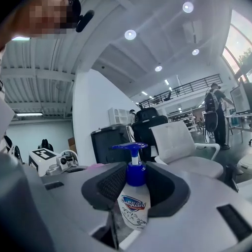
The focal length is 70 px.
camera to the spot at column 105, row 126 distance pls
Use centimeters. 250.1
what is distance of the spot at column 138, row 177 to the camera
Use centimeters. 8.4
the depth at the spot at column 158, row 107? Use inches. 206.2
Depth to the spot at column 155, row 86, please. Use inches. 226.1
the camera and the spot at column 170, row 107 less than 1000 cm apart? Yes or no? yes
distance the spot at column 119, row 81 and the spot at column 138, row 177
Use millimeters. 6669
